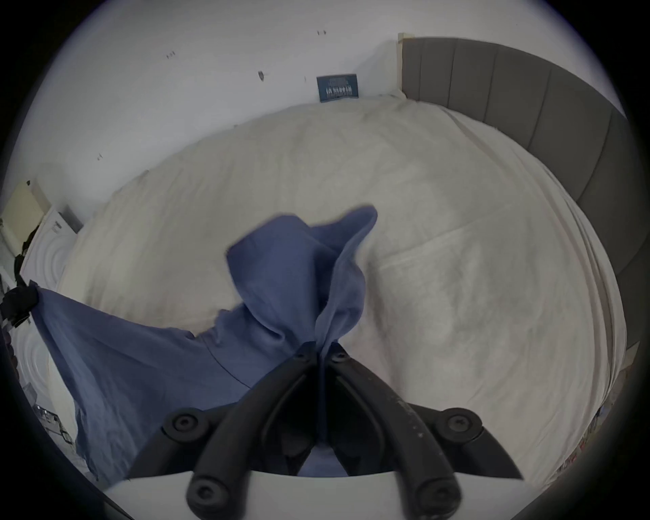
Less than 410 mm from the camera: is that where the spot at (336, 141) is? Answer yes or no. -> Yes.
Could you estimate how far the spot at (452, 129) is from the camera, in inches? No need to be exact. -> Around 12 in.
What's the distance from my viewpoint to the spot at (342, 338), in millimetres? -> Around 138 mm.
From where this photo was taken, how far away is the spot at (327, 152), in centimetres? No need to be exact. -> Around 28 cm.
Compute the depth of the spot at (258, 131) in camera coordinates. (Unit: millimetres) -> Around 440 mm.
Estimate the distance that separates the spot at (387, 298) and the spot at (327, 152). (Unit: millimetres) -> Around 251 mm.
